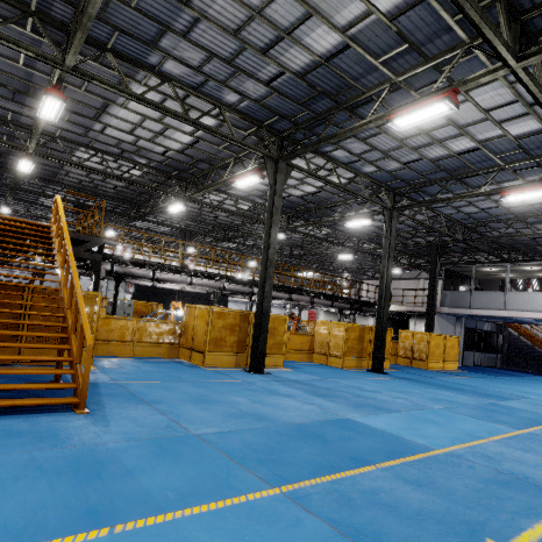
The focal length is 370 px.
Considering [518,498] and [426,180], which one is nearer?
[518,498]

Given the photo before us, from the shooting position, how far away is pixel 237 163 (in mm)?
17788

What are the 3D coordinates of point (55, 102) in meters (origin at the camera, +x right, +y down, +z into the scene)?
(-6.46, -4.98, 10.81)

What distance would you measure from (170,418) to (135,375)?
4121 millimetres

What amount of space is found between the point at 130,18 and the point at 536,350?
37699 mm

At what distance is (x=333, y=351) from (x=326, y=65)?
509 inches

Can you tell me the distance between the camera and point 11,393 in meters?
6.73

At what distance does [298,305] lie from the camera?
1181 inches

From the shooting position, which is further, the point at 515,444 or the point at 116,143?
the point at 116,143

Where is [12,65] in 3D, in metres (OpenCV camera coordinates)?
(-8.35, -6.57, 11.60)

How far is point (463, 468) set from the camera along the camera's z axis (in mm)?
6158

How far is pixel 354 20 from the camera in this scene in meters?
9.35

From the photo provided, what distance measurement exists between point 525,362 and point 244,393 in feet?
110

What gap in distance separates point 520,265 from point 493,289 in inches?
497

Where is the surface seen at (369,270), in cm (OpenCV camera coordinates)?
(1169, 11, 4694)

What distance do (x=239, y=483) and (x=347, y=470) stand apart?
1771 mm

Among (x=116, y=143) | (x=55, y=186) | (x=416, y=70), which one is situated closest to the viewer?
(x=416, y=70)

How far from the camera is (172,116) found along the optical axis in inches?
465

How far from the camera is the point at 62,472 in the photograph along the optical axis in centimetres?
395

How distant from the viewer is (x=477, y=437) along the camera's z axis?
8264 millimetres

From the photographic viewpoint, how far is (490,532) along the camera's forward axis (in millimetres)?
4159

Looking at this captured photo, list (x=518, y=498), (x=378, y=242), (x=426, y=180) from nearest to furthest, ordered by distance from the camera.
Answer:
(x=518, y=498), (x=426, y=180), (x=378, y=242)

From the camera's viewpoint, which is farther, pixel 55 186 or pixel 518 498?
pixel 55 186
